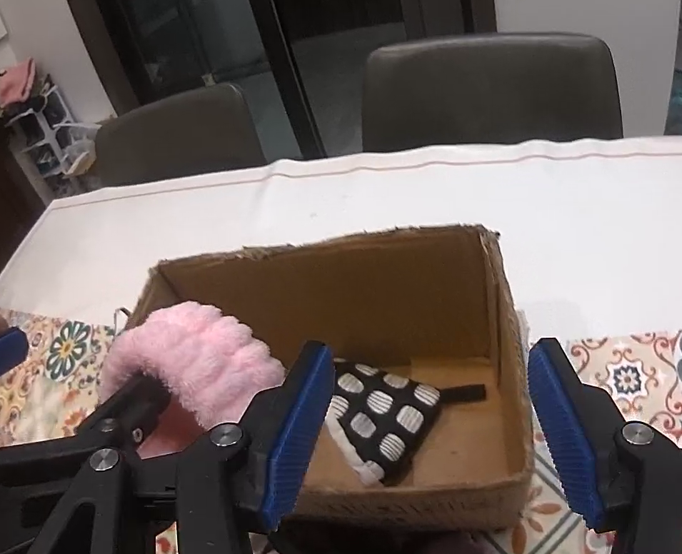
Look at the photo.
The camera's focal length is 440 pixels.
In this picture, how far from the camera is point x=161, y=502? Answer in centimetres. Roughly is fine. Approximately 8 centimetres.
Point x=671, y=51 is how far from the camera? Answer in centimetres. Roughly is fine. Approximately 96 centimetres.
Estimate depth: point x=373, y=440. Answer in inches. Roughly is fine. Approximately 11 inches.
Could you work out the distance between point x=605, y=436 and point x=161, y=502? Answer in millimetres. Approximately 93 millimetres.
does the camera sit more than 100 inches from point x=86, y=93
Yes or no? No.
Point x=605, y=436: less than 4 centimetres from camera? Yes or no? No.
